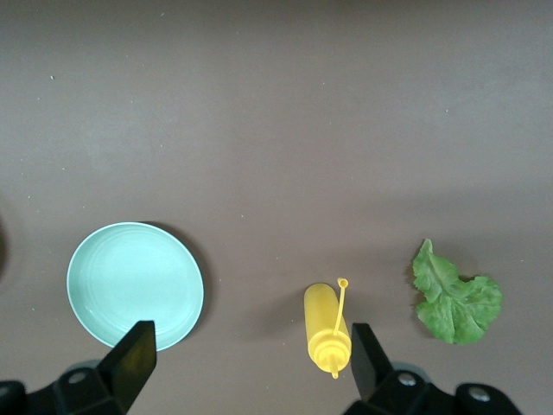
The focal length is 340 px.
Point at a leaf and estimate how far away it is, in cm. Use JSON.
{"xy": [460, 309], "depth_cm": 47.8}
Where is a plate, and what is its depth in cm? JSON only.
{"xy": [131, 272], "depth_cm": 49.2}
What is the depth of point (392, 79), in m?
0.443
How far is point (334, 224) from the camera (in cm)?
47.7
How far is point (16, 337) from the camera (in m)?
0.522
